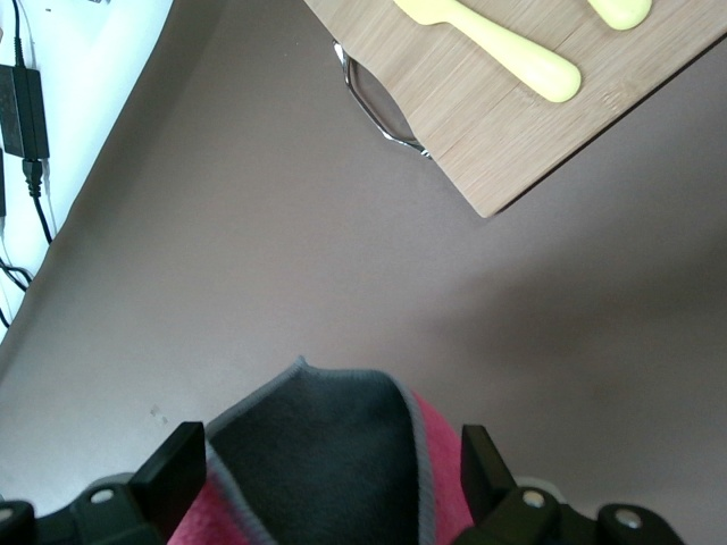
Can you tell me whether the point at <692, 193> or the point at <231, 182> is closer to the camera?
The point at <692, 193>

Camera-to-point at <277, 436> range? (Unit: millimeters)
201 millimeters

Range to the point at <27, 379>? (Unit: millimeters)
737 millimeters

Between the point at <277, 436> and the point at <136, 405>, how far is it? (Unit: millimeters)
486 millimeters

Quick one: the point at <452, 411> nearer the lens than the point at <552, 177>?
No

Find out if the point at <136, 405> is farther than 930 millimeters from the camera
No

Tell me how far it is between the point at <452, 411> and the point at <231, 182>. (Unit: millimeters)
290 millimeters

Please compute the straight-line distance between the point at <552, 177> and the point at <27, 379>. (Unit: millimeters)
862 millimeters

